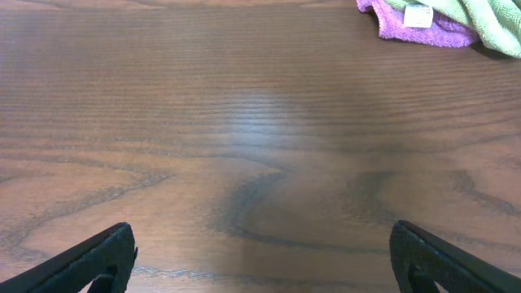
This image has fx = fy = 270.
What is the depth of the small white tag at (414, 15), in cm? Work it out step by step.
Actual size ≈ 2.3 cm
Endpoints: (404, 15), (432, 17)
Size in the image = √((432 − 404)² + (17 − 15)²) = 28 px
Distance = focal length × actual size / size in the image = 270 × 2.3 / 28 = 22.2 cm
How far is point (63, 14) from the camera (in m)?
0.266
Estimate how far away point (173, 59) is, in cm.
24.1
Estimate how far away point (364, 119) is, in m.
0.214
